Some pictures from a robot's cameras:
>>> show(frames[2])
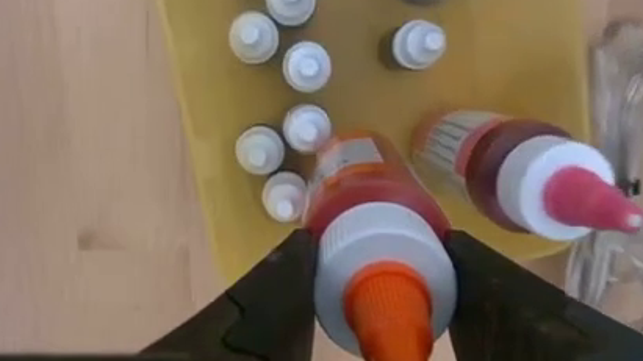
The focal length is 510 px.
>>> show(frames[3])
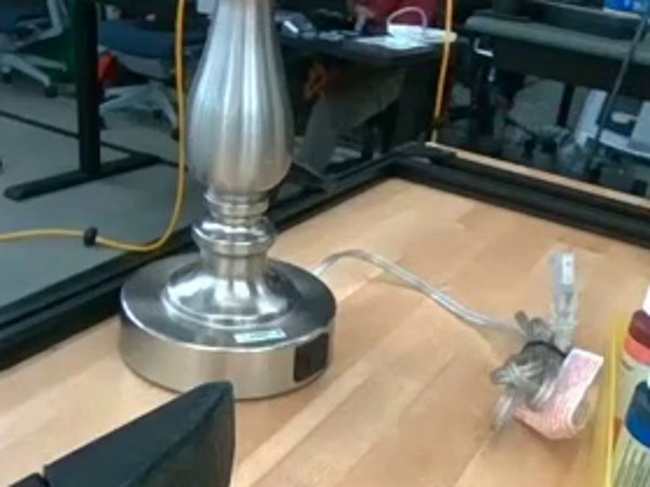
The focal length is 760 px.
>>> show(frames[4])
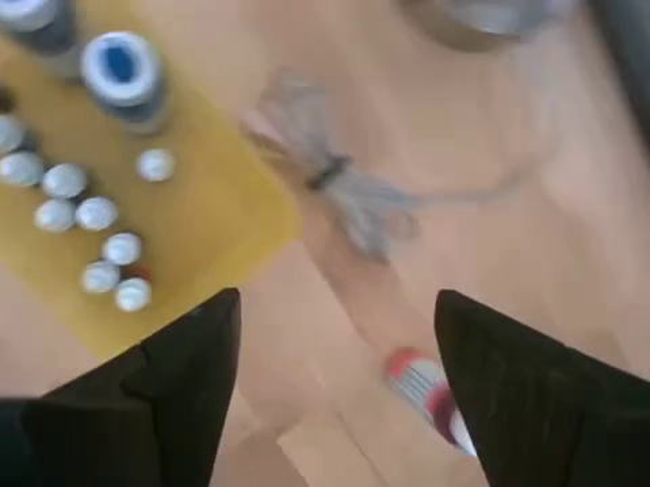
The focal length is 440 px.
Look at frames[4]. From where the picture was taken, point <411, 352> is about 34.2 cm away.
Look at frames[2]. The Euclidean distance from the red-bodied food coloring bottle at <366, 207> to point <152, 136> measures 14.4 cm.
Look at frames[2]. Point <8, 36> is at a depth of 20.9 cm.
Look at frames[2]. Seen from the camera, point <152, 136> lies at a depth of 22.1 cm.
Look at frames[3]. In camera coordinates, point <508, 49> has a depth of 110.2 cm.
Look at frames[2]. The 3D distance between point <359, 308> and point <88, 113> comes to 17.5 cm.
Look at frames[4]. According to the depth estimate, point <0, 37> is 24.7 cm from the camera.
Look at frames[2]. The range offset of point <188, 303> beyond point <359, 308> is 14.8 cm.
